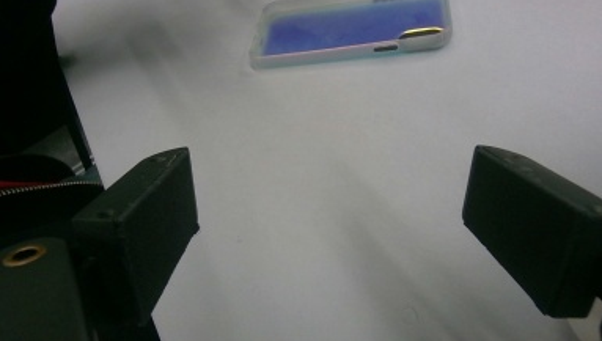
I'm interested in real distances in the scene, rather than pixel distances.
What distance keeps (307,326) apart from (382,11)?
234 millimetres

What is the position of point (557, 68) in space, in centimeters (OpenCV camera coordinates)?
(14.8, -5.9, 19.4)

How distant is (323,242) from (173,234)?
3.83 inches

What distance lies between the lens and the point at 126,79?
306 millimetres

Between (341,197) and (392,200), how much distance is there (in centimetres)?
2.6

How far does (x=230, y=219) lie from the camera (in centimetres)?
19.4

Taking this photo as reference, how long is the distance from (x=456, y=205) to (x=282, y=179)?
0.309 ft

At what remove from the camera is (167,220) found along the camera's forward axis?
8.4cm

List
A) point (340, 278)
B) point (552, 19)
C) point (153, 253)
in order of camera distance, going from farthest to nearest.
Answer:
point (552, 19)
point (340, 278)
point (153, 253)

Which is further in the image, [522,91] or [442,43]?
[442,43]

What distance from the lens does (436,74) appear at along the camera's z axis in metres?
0.22

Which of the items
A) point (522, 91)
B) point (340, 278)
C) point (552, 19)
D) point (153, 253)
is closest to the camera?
point (153, 253)

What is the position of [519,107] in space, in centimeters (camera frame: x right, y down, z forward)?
(12.1, -3.5, 18.6)

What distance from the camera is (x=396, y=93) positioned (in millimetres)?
215

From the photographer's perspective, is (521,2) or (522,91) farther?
(521,2)

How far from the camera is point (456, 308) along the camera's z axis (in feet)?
0.46

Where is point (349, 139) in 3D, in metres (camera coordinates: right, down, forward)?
(0.029, -0.019, 0.204)

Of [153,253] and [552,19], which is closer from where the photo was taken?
[153,253]

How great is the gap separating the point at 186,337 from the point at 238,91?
0.17 m

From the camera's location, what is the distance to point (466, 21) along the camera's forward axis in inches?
9.32

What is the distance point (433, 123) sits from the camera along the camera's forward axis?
19.5cm

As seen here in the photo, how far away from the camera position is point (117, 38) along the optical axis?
355 mm

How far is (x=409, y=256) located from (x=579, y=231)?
10.2cm
